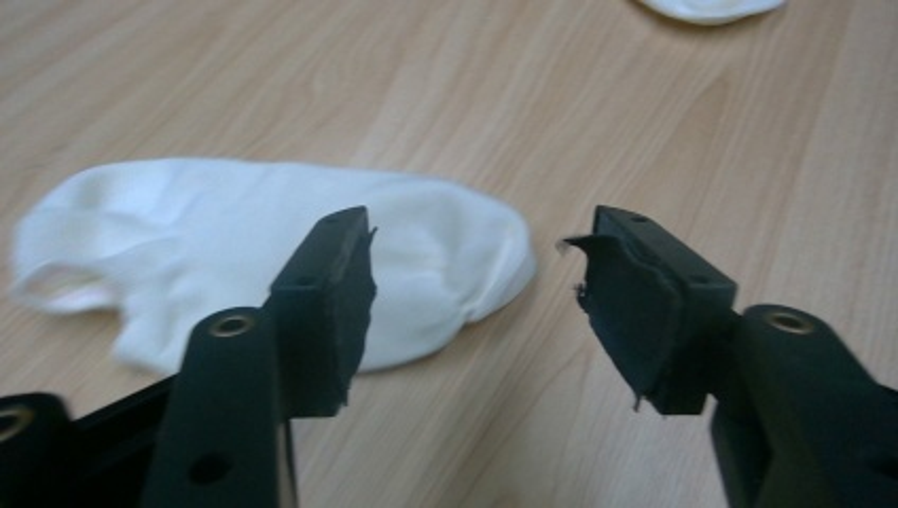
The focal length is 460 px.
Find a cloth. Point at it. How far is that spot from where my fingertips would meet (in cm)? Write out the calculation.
Where the fingertips would meet: pixel (490, 262), depth: about 11.2 cm
Cloth: pixel (159, 240), depth: about 16.8 cm
Forward = object depth - fingertip depth = 16.8 - 11.2 = 5.6 cm
Right of the fingertips: about -11.7 cm
Down from the fingertips: about -0.7 cm
Straight-line distance = sqrt(forward^2 + right^2 + down^2) = sqrt(5.6^2 + (-11.7)^2 + (-0.7)^2) = 13.0 cm
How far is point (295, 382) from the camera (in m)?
0.079
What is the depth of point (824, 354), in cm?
6.5
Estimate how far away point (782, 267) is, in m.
0.155
